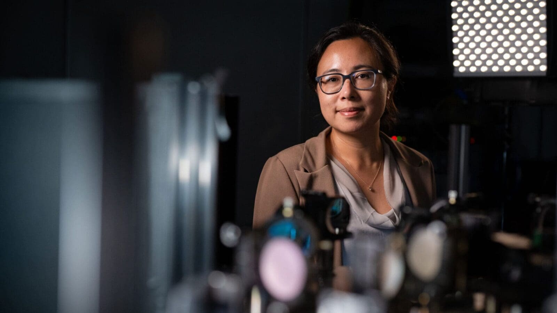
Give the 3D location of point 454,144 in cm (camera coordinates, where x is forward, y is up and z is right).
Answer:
(180, 5, 65)

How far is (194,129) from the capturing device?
76.5 inches

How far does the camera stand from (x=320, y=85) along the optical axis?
1.39 meters

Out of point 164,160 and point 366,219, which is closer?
point 366,219

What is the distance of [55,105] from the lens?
181cm

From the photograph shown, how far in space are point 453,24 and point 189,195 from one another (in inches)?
45.9

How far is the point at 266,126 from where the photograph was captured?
229 cm

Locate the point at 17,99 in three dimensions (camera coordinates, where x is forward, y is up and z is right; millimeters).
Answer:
(1697, 198, -908)

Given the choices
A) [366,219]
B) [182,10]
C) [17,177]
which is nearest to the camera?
[366,219]

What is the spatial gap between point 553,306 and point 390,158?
84cm

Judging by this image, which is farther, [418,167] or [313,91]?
[313,91]

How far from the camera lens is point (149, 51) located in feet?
6.64

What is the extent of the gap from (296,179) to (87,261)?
933mm

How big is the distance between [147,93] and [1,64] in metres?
0.52

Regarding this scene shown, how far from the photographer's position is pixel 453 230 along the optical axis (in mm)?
842

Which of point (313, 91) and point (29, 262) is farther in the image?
point (313, 91)

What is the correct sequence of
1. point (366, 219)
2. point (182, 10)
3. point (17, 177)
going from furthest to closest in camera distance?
point (182, 10), point (17, 177), point (366, 219)

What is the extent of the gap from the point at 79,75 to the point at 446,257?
1.55m

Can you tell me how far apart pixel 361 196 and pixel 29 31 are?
1279 mm

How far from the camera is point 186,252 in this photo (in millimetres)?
2010

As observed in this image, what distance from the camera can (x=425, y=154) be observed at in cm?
212

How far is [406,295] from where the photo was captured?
822 millimetres

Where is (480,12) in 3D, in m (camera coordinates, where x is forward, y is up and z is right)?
(1.51, 0.45, 0.63)
